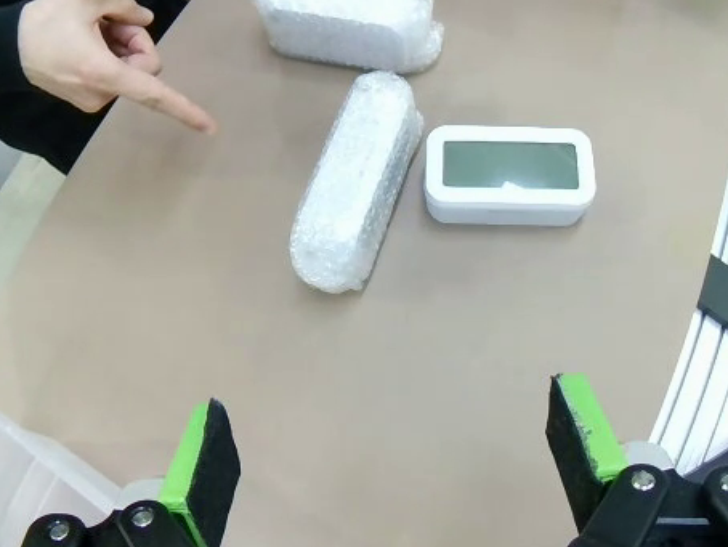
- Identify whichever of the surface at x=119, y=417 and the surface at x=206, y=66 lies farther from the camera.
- the surface at x=206, y=66
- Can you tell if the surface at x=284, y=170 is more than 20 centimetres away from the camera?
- yes
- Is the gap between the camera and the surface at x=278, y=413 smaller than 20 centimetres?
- no
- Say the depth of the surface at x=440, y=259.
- about 47.7 centimetres
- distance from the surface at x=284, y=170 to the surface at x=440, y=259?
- about 16.1 centimetres
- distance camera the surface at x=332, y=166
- about 42.3 centimetres
